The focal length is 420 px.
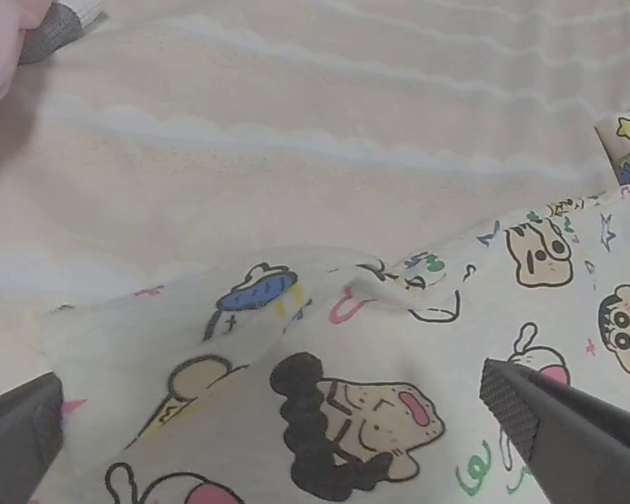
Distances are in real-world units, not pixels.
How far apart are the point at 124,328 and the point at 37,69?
0.443 ft

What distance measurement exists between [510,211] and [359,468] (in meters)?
0.159

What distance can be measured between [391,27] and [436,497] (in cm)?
30.1

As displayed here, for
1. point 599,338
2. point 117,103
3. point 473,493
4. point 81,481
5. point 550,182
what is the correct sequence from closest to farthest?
1. point 81,481
2. point 473,493
3. point 117,103
4. point 599,338
5. point 550,182

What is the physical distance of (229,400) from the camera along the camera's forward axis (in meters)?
0.111

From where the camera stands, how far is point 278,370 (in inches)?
4.57

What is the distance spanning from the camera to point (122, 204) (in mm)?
142

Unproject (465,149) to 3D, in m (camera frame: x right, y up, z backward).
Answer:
(0.091, 0.059, -0.238)

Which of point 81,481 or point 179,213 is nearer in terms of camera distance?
point 81,481

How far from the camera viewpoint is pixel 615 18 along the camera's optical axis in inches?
16.07

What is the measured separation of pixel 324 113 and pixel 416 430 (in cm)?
15.5

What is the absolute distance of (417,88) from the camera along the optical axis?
256 millimetres

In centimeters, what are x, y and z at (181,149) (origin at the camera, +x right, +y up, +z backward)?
(-5.6, 4.2, -16.4)

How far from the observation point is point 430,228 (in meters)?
0.191

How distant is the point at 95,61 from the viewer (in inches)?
6.67

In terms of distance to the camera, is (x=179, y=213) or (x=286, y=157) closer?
(x=179, y=213)

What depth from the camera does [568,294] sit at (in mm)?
187

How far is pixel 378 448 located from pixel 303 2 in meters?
0.277

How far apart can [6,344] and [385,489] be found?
11.7 centimetres

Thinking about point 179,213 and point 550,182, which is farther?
point 550,182

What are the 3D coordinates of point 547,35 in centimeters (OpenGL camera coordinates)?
(26.5, 22.8, -38.8)

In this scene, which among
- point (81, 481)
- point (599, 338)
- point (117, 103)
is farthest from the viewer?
point (599, 338)

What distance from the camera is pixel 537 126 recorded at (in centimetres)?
28.3
